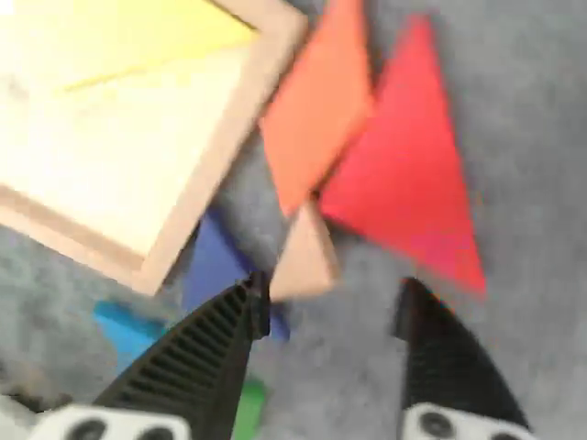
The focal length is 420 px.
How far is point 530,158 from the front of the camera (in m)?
0.142

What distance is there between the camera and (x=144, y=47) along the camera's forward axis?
0.127 metres

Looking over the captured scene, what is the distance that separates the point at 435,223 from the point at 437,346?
6.1 centimetres

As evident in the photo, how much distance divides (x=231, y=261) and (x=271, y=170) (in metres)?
0.042

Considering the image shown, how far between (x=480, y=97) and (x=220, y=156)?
87 millimetres

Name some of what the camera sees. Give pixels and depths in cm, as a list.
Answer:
- small tan triangle [304, 258]: 15.5 cm
- large red triangle [408, 183]: 14.1 cm

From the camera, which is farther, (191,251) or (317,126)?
(191,251)

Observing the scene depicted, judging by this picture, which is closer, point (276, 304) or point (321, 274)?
point (321, 274)

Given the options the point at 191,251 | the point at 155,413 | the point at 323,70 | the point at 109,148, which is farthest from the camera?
the point at 191,251

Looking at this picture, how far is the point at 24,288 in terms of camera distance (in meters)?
0.188

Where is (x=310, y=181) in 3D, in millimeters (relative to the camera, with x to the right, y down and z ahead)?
(8, -12, 148)

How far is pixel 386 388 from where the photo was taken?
19.9cm

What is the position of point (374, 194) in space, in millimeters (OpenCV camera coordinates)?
(30, -7, 145)

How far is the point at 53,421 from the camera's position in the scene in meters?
0.072

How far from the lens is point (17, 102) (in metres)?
0.146

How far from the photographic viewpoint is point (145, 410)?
0.078 m

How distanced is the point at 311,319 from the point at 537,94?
12.0cm

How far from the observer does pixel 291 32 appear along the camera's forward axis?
4.89 inches
